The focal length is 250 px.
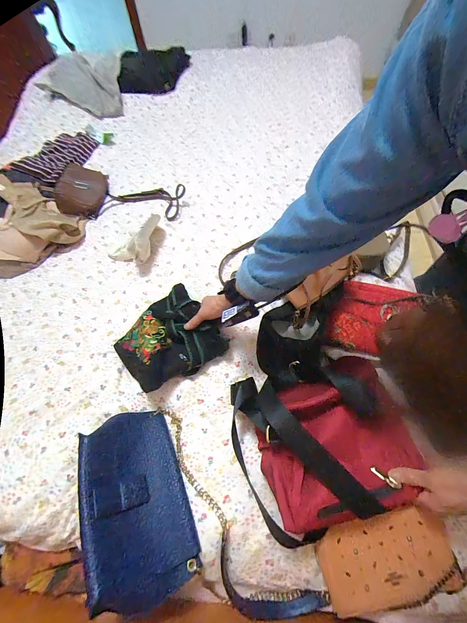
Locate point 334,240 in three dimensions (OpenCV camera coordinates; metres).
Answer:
(0.127, -0.088, 0.314)

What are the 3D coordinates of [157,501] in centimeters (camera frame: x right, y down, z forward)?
(-13.1, 32.7, 43.1)

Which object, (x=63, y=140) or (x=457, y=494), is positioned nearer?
(x=457, y=494)

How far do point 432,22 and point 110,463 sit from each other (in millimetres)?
637

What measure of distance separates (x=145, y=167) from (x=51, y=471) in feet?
3.106

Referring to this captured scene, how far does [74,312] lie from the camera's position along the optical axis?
67.4 centimetres

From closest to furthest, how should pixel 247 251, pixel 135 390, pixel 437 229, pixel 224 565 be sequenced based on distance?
pixel 437 229 → pixel 224 565 → pixel 135 390 → pixel 247 251

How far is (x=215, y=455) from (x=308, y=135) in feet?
3.618

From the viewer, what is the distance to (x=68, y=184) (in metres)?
0.848

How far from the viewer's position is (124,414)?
1.722 ft

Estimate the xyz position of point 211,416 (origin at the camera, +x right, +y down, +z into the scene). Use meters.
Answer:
(-0.048, 0.228, 0.544)

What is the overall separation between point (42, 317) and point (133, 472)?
0.478m

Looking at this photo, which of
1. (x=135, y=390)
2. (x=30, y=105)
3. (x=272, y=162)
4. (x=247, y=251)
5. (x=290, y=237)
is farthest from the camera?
(x=30, y=105)

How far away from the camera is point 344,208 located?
0.277 metres

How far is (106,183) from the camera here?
35.32 inches

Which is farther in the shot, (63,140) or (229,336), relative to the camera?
(63,140)

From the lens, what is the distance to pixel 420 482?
371 mm

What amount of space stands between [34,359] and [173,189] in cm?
64.7

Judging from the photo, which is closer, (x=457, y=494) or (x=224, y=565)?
(x=457, y=494)

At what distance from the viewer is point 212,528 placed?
16.45 inches

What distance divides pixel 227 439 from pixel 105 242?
2.207 feet

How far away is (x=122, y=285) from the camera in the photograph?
71.8 cm

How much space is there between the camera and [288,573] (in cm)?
41.8
